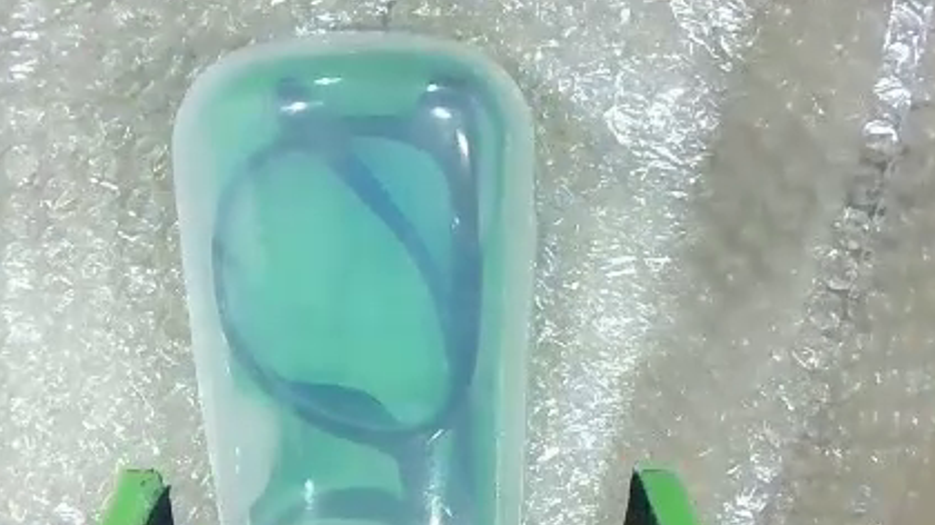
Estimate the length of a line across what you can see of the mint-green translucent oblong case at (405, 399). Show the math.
Physical size ≈ 6.4 cm
Edge pixels: (203, 405), (523, 397)
Size in pixels = √((523 - 203)² + (405 - 397)²) = 320 px
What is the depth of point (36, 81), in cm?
13.9
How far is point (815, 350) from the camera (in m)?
0.176
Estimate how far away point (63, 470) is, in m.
0.168
